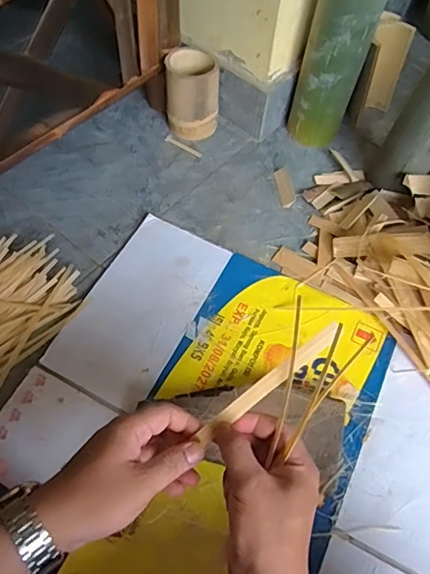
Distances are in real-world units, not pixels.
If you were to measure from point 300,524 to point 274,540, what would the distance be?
24mm

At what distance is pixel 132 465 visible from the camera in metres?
0.380

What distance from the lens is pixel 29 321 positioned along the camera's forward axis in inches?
25.32

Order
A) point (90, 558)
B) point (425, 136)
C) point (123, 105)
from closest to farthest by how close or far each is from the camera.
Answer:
point (90, 558), point (425, 136), point (123, 105)

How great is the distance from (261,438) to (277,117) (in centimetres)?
61.1

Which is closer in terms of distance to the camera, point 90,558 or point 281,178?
point 90,558

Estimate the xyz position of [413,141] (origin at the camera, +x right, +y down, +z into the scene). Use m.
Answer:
(0.284, -0.209, 0.697)

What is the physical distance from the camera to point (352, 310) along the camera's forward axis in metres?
0.672

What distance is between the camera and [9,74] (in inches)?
23.81

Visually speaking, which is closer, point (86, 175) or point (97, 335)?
point (97, 335)

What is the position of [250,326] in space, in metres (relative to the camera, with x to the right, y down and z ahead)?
(0.048, 0.053, 0.670)

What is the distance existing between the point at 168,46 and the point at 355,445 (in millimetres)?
649

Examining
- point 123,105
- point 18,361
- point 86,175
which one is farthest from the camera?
point 123,105

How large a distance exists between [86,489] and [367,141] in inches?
30.73

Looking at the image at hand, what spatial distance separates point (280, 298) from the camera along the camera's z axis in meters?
0.690

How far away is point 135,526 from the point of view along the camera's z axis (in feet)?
1.767

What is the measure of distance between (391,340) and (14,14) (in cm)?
90.0

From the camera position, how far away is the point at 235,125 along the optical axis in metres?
0.871

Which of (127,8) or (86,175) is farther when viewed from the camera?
(86,175)

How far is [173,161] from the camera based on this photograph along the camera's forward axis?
2.666ft

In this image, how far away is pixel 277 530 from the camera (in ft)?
1.167

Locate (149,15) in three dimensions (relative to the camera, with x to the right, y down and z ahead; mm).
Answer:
(-97, -398, 707)

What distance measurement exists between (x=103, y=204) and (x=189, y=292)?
0.210 m
